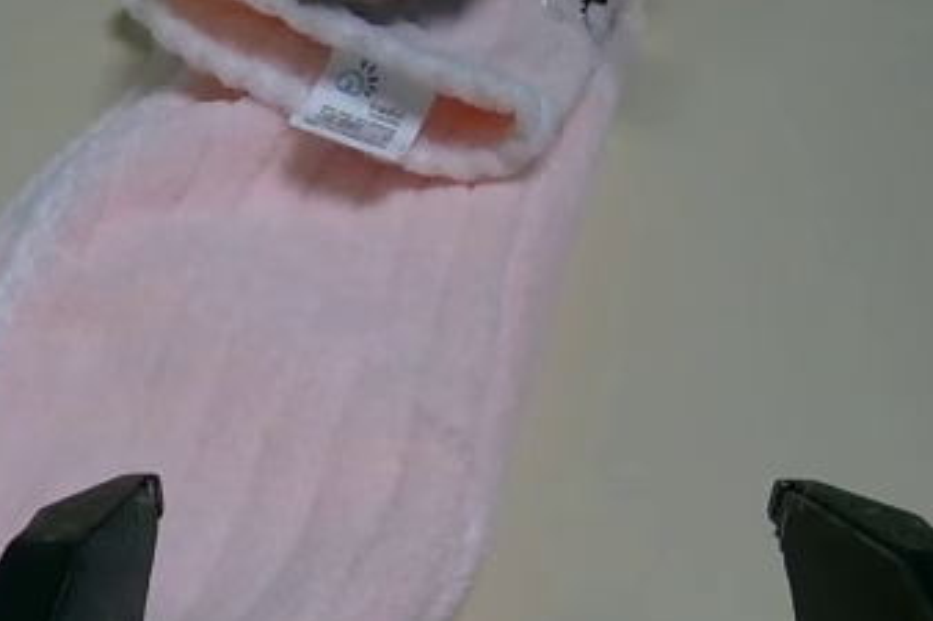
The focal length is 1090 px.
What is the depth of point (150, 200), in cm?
24.7
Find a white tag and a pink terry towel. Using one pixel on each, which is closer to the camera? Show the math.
White tag: pixel (360, 106), depth ≈ 24.5 cm
Pink terry towel: pixel (244, 310), depth ≈ 22.3 cm
Comparison: 22.3 < 24.5
Closer to the camera: pink terry towel
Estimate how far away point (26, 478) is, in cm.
20.0
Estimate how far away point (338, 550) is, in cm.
19.0
